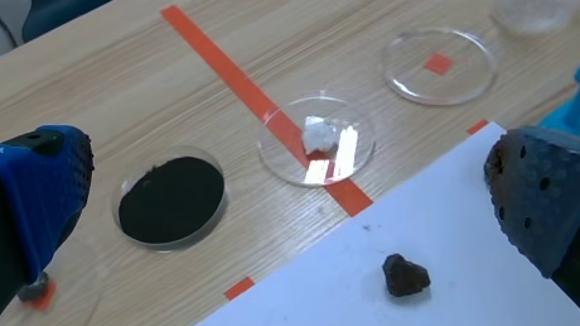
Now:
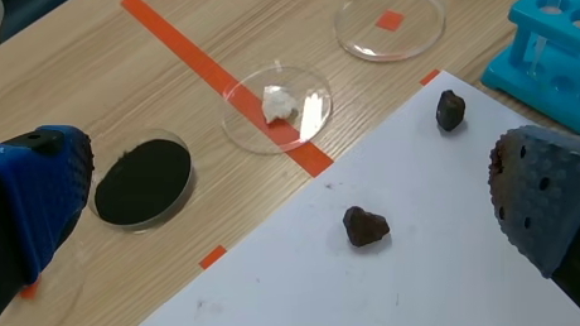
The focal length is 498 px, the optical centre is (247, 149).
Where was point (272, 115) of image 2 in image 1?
[313, 147]
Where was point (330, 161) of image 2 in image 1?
[369, 201]
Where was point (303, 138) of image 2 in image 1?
[342, 174]
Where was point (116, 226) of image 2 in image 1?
[139, 243]
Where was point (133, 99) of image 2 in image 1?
[166, 112]
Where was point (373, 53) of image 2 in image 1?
[419, 95]
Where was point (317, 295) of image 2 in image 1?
out of view
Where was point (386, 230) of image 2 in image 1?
[427, 282]
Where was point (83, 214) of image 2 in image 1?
[106, 225]
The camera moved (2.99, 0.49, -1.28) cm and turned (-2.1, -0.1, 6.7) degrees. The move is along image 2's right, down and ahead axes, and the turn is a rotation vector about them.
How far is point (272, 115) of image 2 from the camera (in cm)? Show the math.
In image 1: (313, 147)
Lens distortion: small
With the camera's turn undone = (313, 147) rotated by (2.1, 0.1, -6.7) degrees = (312, 121)
Parallax in x = 312 − 272 = 40 px
Pixels from centre = 312 − 247 = 65 px
Depth = (focal length × move right − pixels from centre × move ahead) / parallax = (498 × 2.99 − 65 × (-1.28)) / 40 = (1489.02 − (-83.2)) / 40 = 1572.22 / 40 = 39.3 cm
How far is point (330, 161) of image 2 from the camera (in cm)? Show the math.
In image 1: (369, 201)
Lens distortion: small
With the camera's turn undone = (369, 201) rotated by (2.1, 0.1, -6.7) degrees = (374, 168)
Parallax in x = 374 − 330 = 44 px
Pixels from centre = 374 − 247 = 127 px
Depth = (focal length × move right − pixels from centre × move ahead) / parallax = (498 × 2.99 − 127 × (-1.28)) / 44 = (1489.02 − (-162.56)) / 44 = 1651.58 / 44 = 37.5 cm
